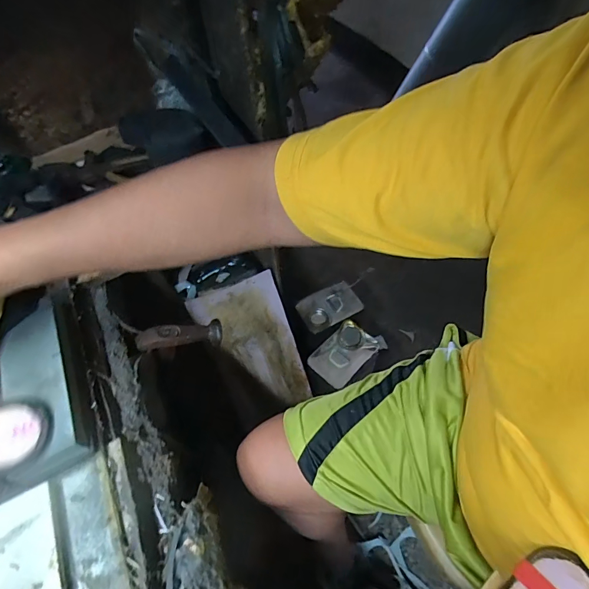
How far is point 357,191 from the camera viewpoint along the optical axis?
0.250 m

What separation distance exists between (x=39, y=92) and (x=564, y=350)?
74.7 cm

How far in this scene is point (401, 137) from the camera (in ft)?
0.753

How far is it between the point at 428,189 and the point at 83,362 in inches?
15.05

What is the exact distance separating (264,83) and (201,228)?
0.741 feet

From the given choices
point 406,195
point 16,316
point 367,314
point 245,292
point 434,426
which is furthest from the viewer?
point 367,314

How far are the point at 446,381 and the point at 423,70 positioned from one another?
1285mm

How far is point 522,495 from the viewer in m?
0.322

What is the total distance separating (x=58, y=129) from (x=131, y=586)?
2.126ft

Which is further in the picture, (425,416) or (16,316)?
(425,416)

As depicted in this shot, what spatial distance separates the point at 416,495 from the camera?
48.2 cm

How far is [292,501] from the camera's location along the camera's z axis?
1.612ft

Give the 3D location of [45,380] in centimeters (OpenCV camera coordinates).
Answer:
(-24.0, 8.3, 36.8)

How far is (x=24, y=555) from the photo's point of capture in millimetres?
309

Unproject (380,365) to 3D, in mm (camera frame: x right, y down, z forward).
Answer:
(255, 211, 1134)

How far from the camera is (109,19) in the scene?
0.540 m

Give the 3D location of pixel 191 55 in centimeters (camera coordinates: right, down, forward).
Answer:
(-16.4, -38.0, 60.6)

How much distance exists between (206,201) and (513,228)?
0.690 feet

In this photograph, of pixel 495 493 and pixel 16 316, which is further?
pixel 16 316

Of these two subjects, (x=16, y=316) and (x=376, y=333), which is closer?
(x=16, y=316)

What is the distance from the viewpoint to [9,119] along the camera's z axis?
58.7cm

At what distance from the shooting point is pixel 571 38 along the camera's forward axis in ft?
0.575

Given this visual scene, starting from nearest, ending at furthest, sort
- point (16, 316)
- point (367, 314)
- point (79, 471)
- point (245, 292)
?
1. point (79, 471)
2. point (16, 316)
3. point (245, 292)
4. point (367, 314)
